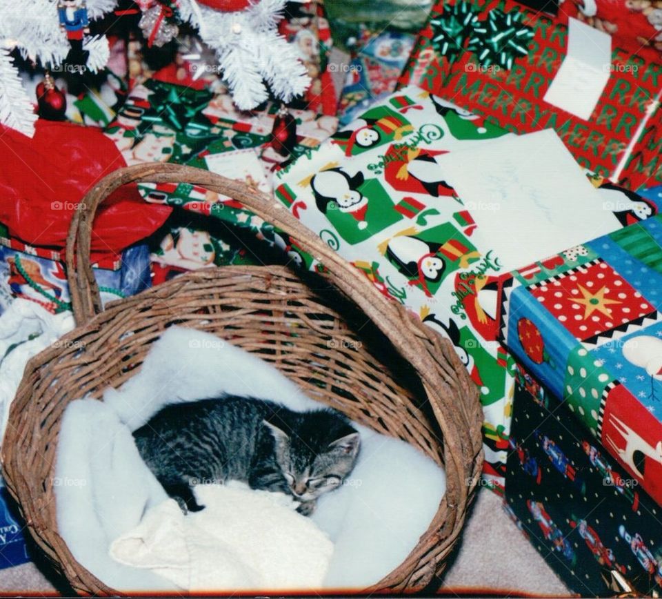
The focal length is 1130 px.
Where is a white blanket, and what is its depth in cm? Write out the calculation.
Pixel: (132, 490)
Endpoints: (61, 440), (438, 501)
Span in the image = sqrt((438 - 61)^2 + (501 - 440)^2) = 382 px
Physical span: about 39.2 cm
Distance = focal length * physical span / span in the image = 1130 * 39.2 / 382 = 116.0 cm
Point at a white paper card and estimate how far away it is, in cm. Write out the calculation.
Pixel: (527, 197)
Endpoints: (437, 156), (608, 232)
Span in the image = sqrt((608 - 437)^2 + (232 - 156)^2) = 187 px
Physical span: about 19.3 cm
Distance = focal length * physical span / span in the image = 1130 * 19.3 / 187 = 116.6 cm
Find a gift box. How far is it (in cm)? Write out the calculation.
Pixel: (207, 137)
Endpoints: (105, 129), (333, 131)
Span in the image = sqrt((333 - 105)^2 + (131 - 129)^2) = 228 px
Physical span: about 27.7 cm
Distance = focal length * physical span / span in the image = 1130 * 27.7 / 228 = 137.3 cm
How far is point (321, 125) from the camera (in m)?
1.404
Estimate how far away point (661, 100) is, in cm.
122.6
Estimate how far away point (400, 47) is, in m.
1.433
